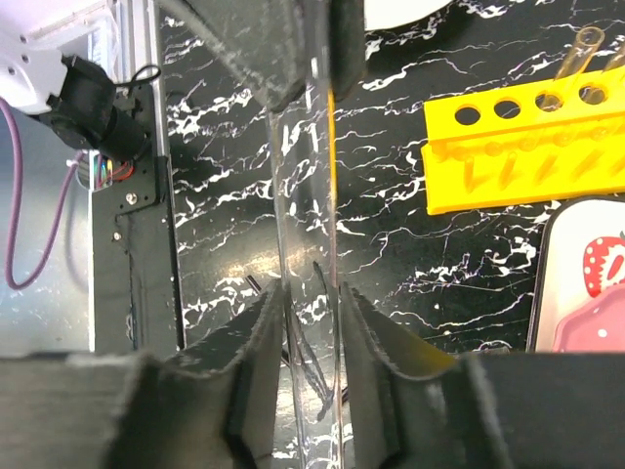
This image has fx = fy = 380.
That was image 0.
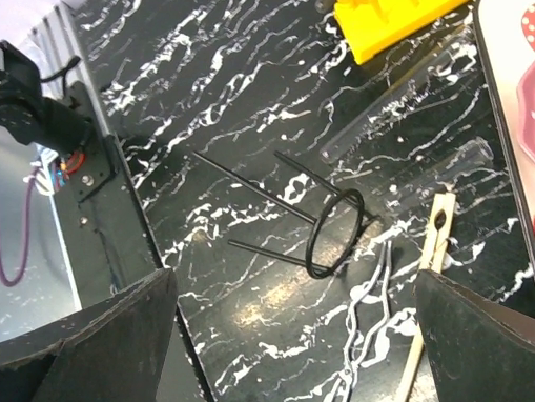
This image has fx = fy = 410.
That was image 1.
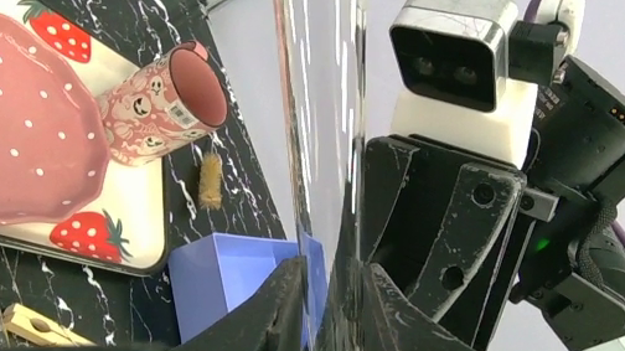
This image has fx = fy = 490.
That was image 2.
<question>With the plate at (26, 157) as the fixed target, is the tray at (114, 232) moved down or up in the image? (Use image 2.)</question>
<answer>Up.</answer>
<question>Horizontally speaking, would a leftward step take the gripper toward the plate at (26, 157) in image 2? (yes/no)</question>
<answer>Yes.</answer>
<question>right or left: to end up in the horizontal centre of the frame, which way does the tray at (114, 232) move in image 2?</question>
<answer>Right.</answer>
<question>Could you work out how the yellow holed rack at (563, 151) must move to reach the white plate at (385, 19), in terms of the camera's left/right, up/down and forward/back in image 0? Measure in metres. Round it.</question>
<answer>0.16 m to the left, 0.17 m up, 0.07 m forward.</answer>
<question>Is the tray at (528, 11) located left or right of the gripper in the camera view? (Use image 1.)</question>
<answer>Right.</answer>
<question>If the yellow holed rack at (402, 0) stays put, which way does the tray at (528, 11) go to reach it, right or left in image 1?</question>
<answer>Left.</answer>
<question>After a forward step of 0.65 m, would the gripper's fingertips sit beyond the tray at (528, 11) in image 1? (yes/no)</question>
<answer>Yes.</answer>
